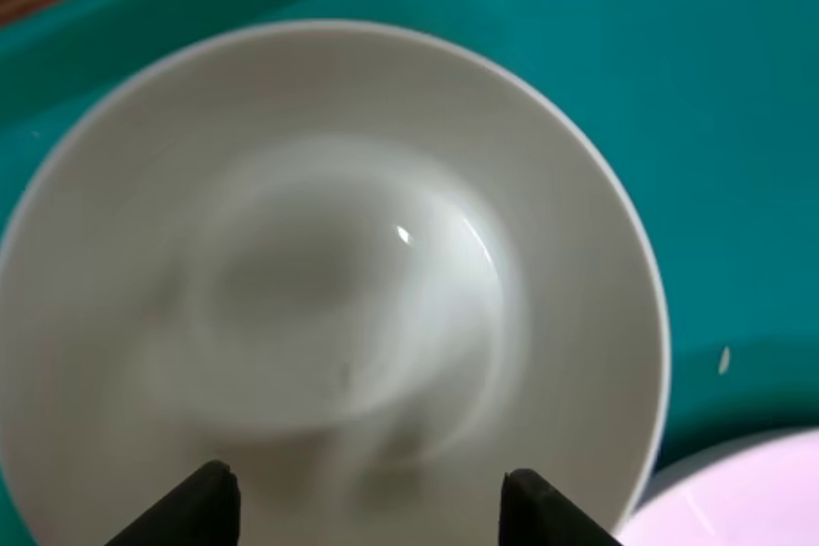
Q1. How far apart are the jaw tips and the white bowl at column 324, row 293 in cm? Leave out the unit.
A1. 6.0

Q2. To line the hand up with the teal tray at column 699, row 58, how far left or right, and how far up or down in cm? Leave out the unit. Use signs: + is right and up.
A2. [+8.2, +5.9]

Q3. Is the gripper going to be short of the teal tray at column 699, row 58 even after moving 14 centimeters in the direction it points?
A3. no

